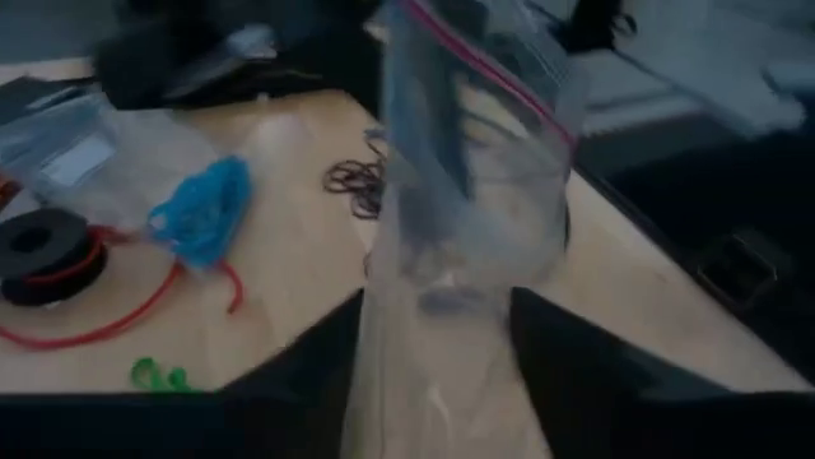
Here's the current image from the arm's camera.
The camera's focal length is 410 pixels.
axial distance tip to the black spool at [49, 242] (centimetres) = 17
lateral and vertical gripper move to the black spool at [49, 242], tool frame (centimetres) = left: 27; down: 5
